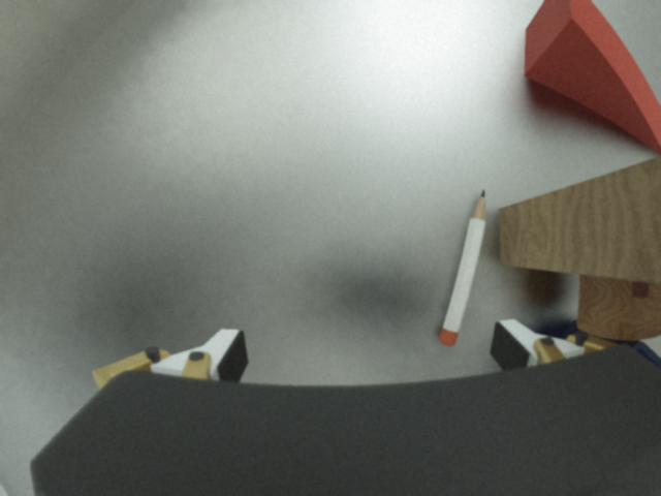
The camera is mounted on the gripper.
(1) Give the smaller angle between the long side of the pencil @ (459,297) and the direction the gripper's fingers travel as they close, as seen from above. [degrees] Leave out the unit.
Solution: 75
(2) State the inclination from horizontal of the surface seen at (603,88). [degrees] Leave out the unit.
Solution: 90
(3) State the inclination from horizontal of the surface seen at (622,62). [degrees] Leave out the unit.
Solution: 24
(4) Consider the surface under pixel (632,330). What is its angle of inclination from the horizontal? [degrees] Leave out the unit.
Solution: 33
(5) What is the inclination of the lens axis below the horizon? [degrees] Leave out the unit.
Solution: 83
